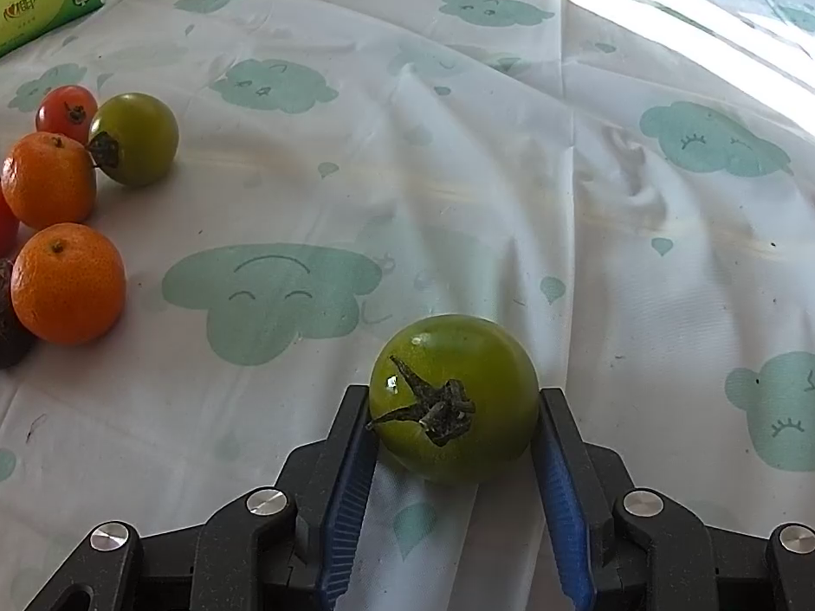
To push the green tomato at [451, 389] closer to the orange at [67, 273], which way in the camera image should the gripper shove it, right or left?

left

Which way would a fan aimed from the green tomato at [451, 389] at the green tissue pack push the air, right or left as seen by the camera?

left

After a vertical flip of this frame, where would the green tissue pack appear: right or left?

left

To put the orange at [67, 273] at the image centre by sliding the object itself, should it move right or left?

right

